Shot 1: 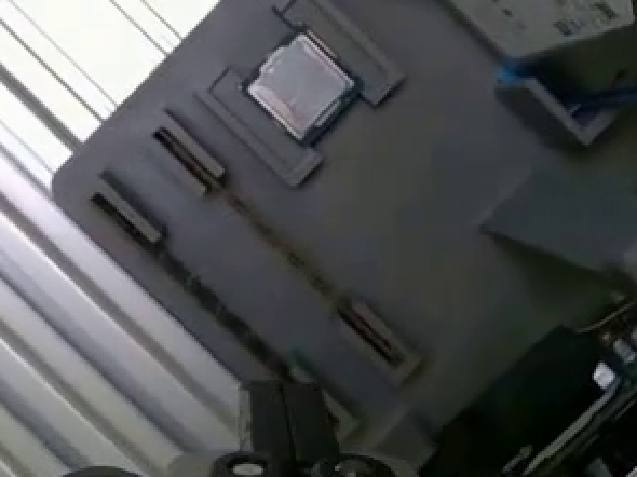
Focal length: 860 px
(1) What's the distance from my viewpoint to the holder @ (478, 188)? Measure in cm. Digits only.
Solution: 36.7
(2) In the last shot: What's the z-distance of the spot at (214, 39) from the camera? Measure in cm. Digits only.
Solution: 34.4
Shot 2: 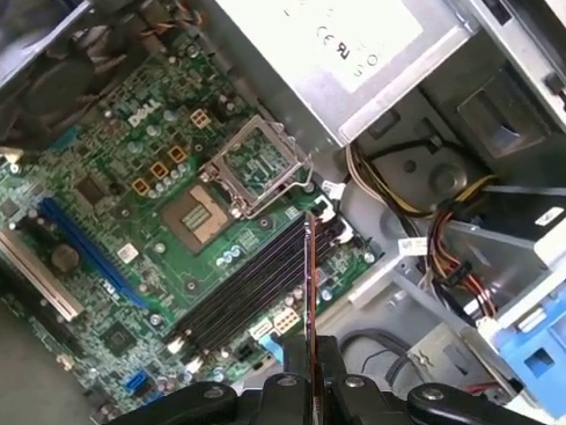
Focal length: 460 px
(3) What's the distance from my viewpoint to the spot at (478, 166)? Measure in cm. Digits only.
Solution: 35.9
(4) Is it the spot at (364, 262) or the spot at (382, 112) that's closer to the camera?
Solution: spot at (382, 112)
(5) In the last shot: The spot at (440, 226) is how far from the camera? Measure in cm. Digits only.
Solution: 31.7
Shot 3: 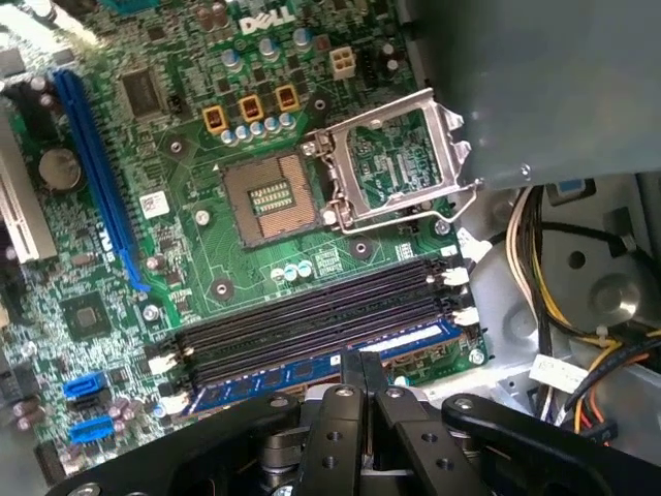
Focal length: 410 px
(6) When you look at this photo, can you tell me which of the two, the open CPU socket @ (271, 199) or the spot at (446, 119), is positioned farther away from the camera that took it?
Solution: open CPU socket @ (271, 199)
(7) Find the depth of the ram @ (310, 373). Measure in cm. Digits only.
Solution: 19.0
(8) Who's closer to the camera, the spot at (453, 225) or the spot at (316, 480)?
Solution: spot at (316, 480)
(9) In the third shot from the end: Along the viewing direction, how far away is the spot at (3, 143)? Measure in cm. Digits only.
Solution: 34.7
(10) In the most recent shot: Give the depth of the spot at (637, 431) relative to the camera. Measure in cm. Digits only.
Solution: 18.6
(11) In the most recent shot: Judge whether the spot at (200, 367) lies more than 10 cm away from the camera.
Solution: Yes
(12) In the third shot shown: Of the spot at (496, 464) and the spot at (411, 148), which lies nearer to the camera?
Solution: spot at (496, 464)
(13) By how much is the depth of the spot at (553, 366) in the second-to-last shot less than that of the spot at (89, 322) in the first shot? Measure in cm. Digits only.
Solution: 15.8
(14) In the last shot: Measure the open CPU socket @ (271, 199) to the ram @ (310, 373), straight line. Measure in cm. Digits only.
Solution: 8.7
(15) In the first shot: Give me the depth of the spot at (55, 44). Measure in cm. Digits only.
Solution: 34.5
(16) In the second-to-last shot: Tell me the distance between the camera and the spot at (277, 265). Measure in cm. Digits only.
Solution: 34.8
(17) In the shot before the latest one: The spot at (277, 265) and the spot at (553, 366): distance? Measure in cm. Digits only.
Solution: 19.4
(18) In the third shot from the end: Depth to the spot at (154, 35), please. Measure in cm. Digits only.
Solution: 35.0
